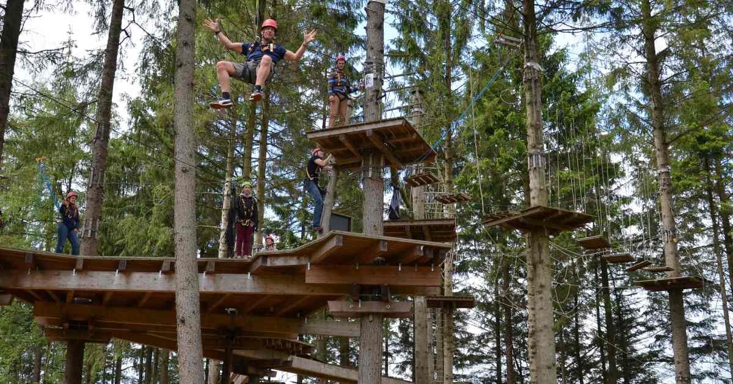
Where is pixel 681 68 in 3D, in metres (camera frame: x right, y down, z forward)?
(7.71, -3.02, 15.36)

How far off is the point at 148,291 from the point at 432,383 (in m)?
8.89

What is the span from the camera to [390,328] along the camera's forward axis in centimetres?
2511

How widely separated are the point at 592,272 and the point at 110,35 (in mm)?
19773

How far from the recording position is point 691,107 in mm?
16219

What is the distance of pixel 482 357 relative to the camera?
90.3 feet

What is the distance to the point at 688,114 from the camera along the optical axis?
57.3 feet

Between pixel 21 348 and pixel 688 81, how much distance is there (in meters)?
22.6

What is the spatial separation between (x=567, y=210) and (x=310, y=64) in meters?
8.01

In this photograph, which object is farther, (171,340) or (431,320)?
(431,320)

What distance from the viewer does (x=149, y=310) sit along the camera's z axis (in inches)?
412

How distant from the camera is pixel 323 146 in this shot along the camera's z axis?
9.36m

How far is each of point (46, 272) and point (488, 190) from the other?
14.5 meters

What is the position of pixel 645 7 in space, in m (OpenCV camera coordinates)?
(6.57, -4.36, 14.82)

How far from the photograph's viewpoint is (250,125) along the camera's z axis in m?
14.6

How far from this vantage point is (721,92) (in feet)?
49.5

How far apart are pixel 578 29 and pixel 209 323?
28.6ft

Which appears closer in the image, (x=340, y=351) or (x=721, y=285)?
(x=721, y=285)

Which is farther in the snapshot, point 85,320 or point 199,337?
point 85,320

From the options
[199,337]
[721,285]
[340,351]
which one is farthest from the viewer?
[340,351]

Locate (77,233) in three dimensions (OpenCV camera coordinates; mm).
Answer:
(-5269, 753, 11477)

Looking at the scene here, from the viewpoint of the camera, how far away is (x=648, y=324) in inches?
1009

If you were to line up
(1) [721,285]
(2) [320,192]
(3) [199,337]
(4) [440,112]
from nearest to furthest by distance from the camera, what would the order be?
(3) [199,337]
(2) [320,192]
(4) [440,112]
(1) [721,285]
